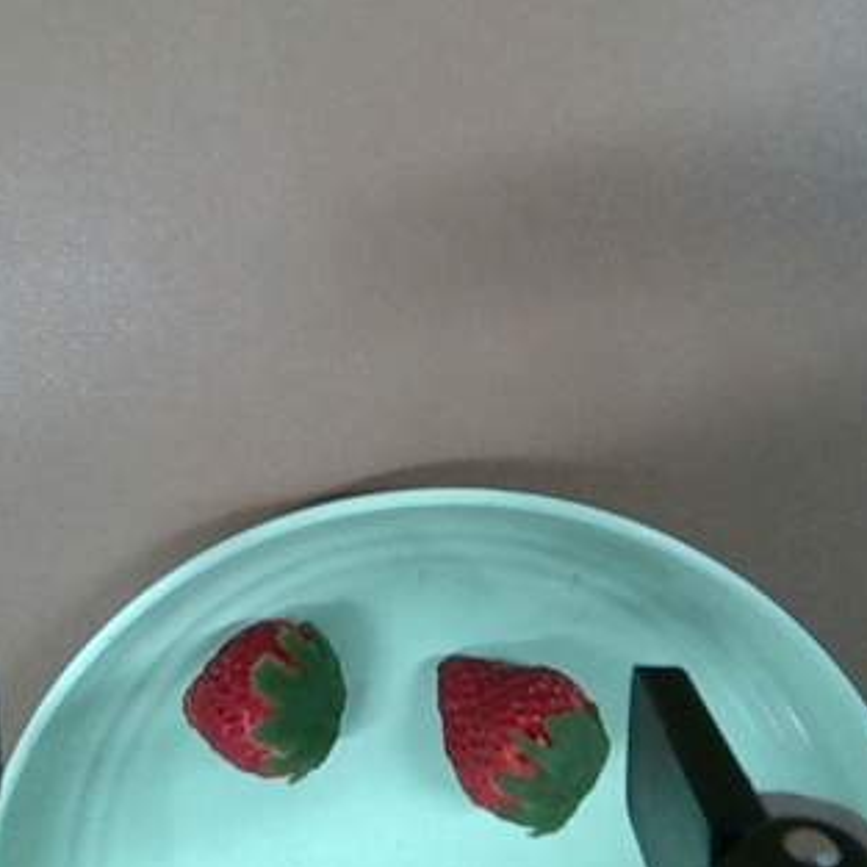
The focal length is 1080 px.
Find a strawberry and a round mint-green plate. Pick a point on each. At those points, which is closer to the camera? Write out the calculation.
Strawberry: pixel (524, 738), depth: about 21.2 cm
Round mint-green plate: pixel (137, 854), depth: about 23.8 cm
Comparison: 21.2 < 23.8
Closer: strawberry
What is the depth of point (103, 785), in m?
0.234
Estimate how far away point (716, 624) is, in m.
0.222
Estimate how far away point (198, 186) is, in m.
0.237
